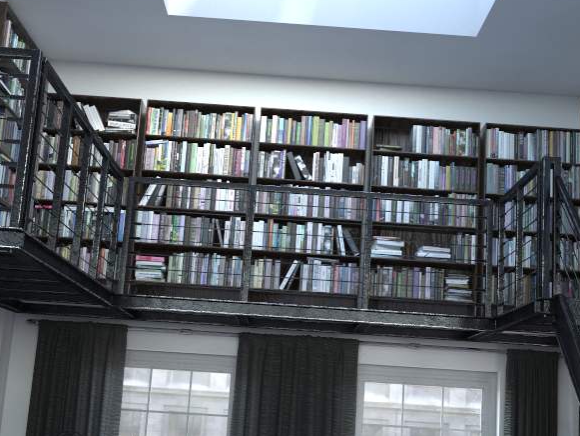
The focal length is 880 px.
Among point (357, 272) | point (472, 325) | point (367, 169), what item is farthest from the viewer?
point (367, 169)

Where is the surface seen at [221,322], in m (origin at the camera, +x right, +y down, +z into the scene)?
(-0.54, 0.82, 6.92)

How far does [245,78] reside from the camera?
7.40 m

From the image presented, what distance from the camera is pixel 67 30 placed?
6788mm

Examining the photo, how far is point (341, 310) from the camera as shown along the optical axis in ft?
19.9

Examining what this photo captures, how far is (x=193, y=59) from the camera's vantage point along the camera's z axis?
7178 millimetres

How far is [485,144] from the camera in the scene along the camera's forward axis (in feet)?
23.0

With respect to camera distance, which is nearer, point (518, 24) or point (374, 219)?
point (518, 24)

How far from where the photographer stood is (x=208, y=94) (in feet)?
24.2

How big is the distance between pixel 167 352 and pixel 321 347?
1.24m

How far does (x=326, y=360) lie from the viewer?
22.3 feet

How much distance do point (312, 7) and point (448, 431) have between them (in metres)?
3.43

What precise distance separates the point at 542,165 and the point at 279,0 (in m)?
2.37

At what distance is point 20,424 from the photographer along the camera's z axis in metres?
6.79

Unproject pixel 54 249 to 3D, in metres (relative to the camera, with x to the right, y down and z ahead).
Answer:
(-1.19, 0.16, 4.51)

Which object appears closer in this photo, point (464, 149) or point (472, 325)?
point (472, 325)

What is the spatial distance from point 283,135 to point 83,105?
1.60 metres

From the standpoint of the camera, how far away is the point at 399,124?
23.6 ft

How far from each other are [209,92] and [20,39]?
1848 mm

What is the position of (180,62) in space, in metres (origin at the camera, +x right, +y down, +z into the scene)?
(-0.89, -1.26, 7.26)

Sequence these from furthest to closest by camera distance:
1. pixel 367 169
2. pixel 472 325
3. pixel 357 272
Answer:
pixel 367 169
pixel 357 272
pixel 472 325

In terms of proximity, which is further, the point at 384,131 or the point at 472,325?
the point at 384,131

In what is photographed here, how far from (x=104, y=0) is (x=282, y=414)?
328 centimetres
